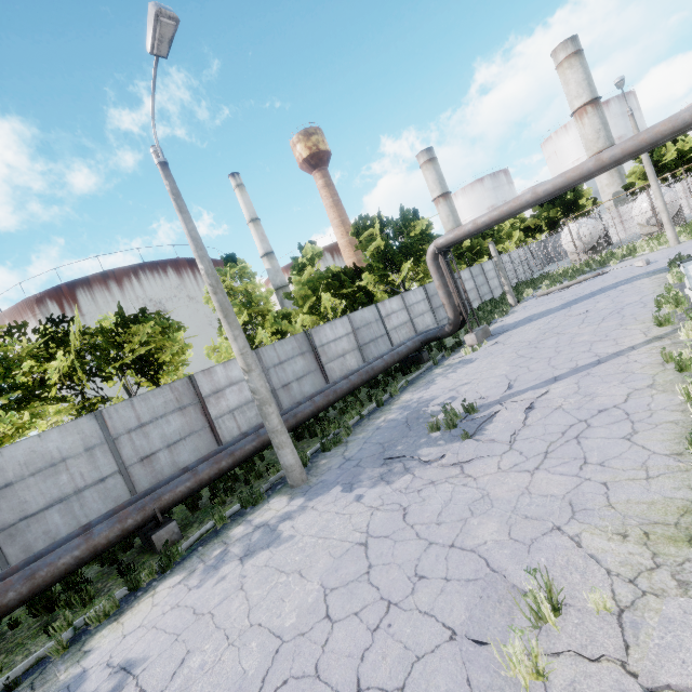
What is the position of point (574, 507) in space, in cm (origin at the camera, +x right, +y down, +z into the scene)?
(296, 209, 448)

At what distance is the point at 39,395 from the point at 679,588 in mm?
14868

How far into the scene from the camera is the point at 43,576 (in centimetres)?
667

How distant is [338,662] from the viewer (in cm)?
371

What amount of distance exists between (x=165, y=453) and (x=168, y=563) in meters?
4.68

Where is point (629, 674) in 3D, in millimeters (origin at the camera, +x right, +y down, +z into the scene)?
(2189, 2530, 2668)

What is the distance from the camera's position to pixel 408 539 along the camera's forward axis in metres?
5.17

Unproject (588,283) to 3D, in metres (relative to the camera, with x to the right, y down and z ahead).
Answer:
(14.54, -3.72, 20.72)

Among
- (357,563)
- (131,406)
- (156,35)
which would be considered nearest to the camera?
(357,563)

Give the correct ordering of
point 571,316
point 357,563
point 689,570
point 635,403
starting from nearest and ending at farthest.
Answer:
point 689,570
point 357,563
point 635,403
point 571,316

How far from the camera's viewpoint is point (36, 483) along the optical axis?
899 centimetres

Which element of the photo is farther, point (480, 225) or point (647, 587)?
point (480, 225)

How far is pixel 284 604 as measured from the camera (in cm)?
487

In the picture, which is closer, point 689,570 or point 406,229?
point 689,570

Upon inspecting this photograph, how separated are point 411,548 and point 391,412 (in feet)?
21.9

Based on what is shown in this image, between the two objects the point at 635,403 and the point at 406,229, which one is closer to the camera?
the point at 635,403

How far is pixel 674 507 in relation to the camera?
391 centimetres

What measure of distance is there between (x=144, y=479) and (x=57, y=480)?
6.92ft

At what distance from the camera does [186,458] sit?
11.6 m

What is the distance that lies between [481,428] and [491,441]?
2.46 ft

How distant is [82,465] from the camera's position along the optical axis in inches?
382

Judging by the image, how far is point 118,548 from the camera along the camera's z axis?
29.9ft

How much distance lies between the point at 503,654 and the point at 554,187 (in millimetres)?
14192
